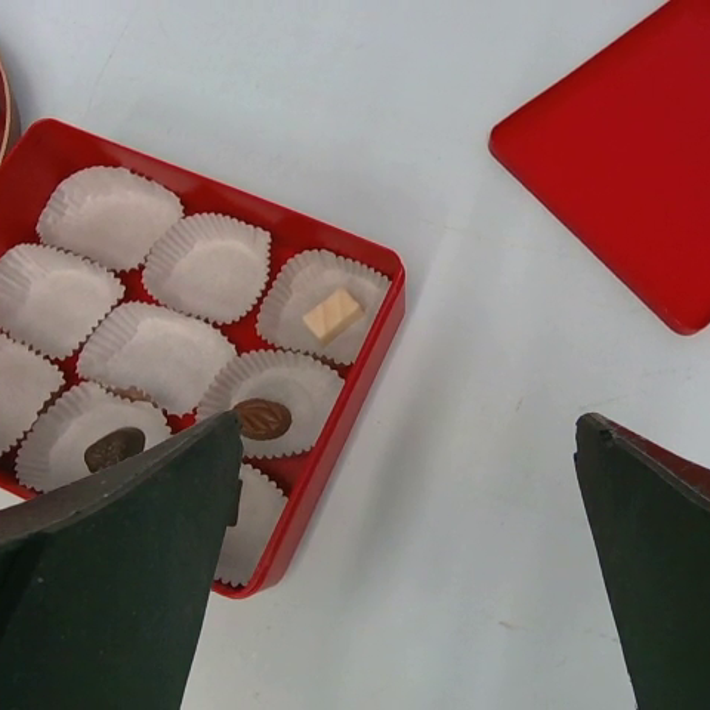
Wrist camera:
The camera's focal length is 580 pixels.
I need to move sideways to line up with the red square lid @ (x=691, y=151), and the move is 0.20 m to the right.
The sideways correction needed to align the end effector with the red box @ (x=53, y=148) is 0.22 m to the left.
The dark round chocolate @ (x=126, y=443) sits 0.25 m from the gripper's fingertips.
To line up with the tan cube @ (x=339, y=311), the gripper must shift left.
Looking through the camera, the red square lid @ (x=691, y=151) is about 0.42 m away.
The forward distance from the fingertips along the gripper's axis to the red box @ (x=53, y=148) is 0.25 m.
